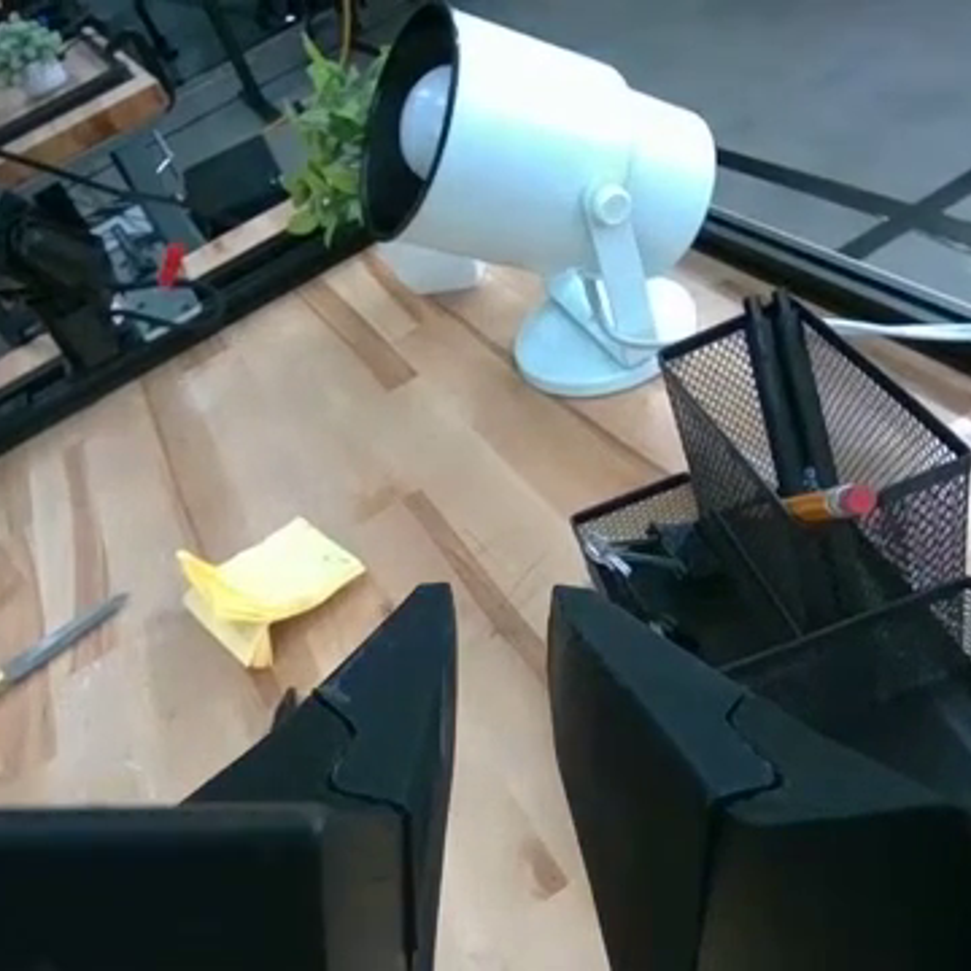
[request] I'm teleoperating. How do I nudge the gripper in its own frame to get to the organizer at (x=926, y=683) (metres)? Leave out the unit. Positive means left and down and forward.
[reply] [-0.155, 0.113, 0.156]
